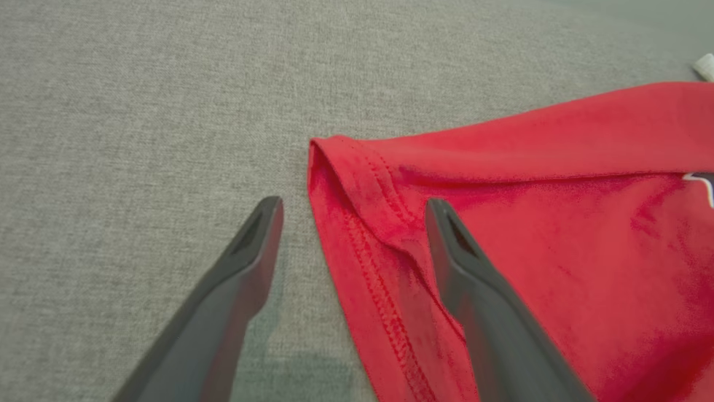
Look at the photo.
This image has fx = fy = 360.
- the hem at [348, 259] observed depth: 127 mm
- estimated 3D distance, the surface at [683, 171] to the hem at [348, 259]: 165 mm
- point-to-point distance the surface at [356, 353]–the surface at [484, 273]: 59 mm
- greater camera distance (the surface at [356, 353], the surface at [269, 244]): The surface at [356, 353]
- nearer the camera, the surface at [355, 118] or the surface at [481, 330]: The surface at [481, 330]
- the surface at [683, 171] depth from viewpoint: 169 mm
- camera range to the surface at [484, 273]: 79 mm
